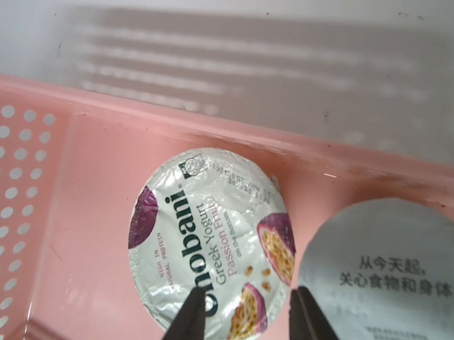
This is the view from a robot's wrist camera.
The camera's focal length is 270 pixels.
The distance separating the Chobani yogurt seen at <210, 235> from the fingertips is 0.046m.
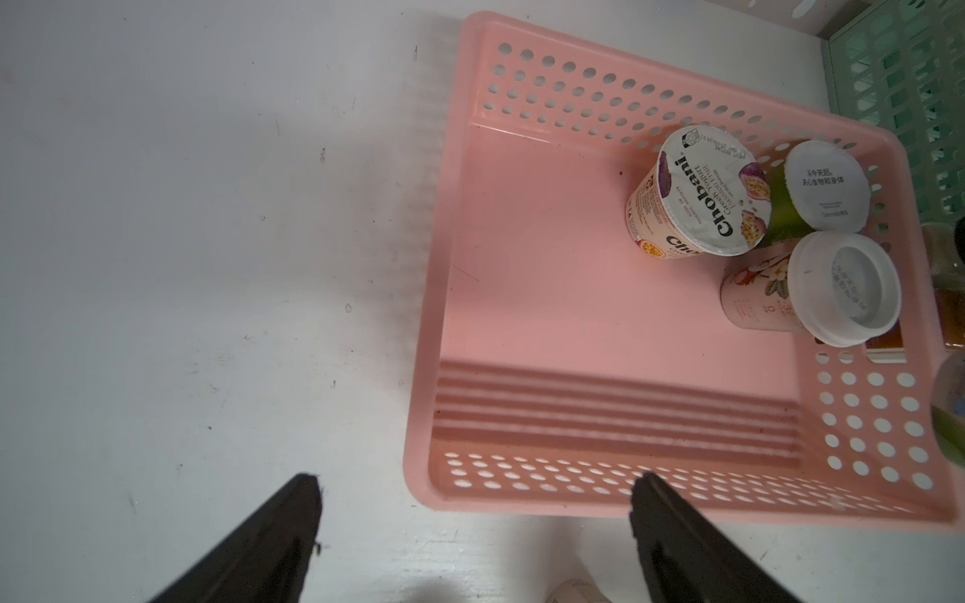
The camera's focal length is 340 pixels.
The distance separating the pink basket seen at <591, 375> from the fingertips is 0.184m.
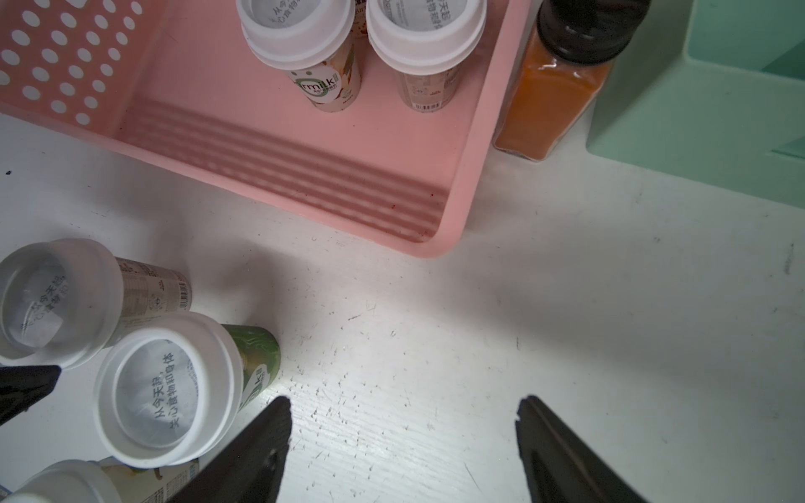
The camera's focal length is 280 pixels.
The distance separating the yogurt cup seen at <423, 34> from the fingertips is 0.172m.
